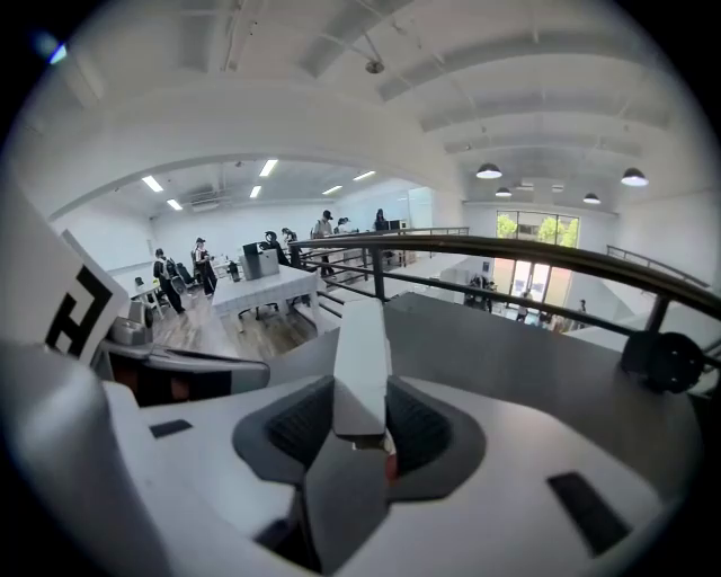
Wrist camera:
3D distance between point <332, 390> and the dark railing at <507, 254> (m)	0.74
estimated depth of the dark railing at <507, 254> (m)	0.52
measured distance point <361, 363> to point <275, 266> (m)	1.65
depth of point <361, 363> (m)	0.11
